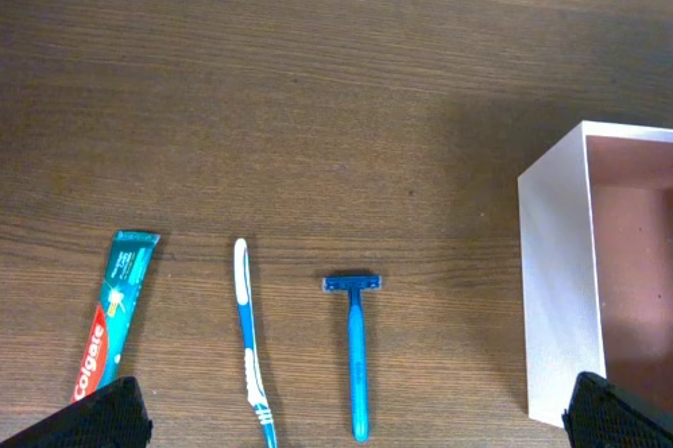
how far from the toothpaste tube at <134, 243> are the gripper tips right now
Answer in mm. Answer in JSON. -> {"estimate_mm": 274}
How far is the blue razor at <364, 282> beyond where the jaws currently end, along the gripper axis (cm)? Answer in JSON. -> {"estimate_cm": 20.5}
